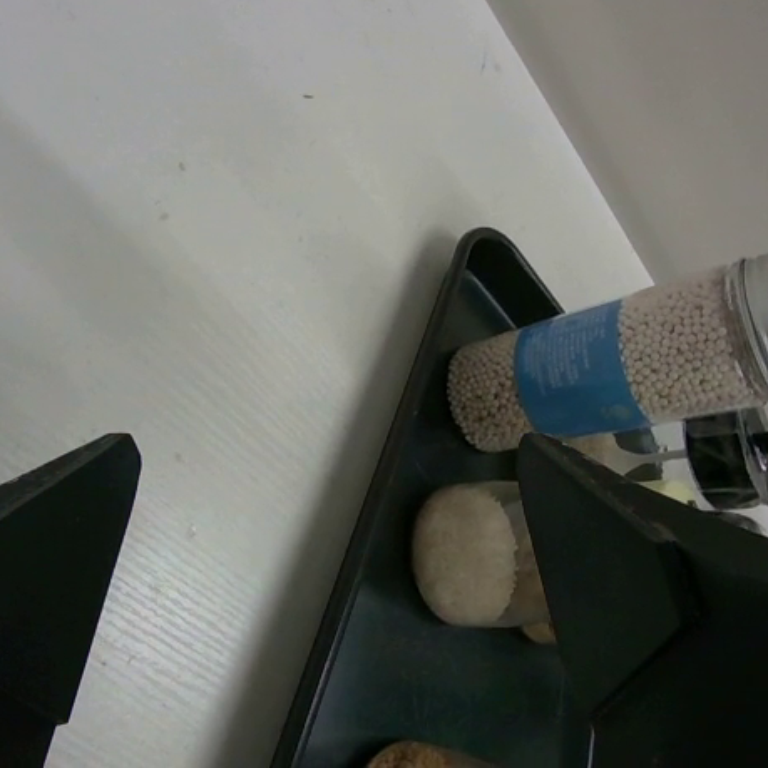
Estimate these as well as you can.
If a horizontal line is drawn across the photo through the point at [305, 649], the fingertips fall above it.
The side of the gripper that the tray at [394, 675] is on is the right.
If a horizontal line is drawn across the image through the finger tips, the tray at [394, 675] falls below it.
